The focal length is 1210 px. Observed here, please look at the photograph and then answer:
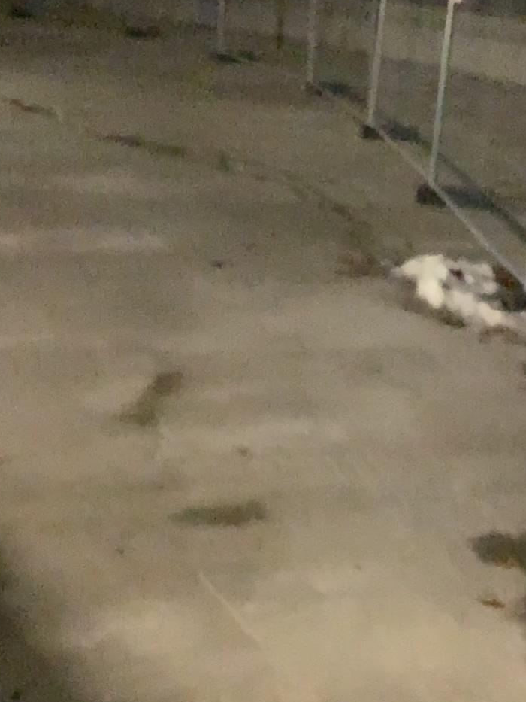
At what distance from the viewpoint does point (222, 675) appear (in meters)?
3.77

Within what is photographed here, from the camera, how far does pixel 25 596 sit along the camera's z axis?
411 centimetres

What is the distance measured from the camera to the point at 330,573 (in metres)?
4.39

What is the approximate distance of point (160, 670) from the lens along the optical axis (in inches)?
149
